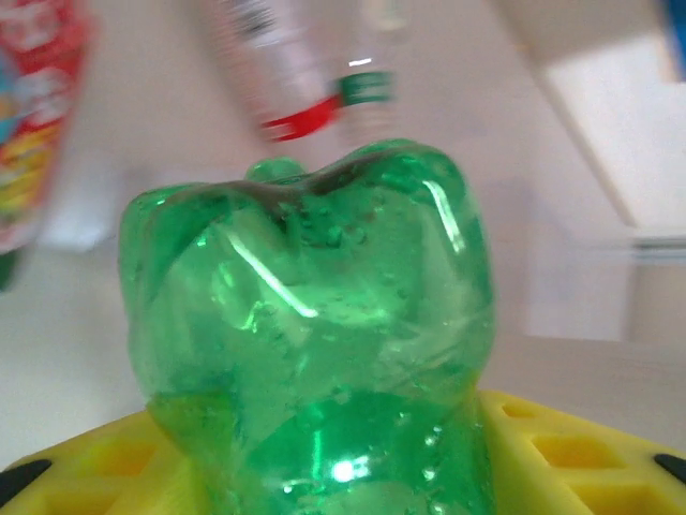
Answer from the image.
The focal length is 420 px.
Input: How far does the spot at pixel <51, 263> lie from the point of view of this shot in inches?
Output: 7.8 inches
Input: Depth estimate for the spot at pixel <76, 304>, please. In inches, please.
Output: 8.0 inches
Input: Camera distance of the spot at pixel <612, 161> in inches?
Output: 25.4 inches
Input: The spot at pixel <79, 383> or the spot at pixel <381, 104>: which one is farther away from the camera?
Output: The spot at pixel <381, 104>
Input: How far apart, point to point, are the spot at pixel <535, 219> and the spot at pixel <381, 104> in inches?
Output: 12.7 inches
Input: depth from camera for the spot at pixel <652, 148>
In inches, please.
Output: 23.5 inches
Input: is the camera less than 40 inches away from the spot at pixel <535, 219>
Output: Yep
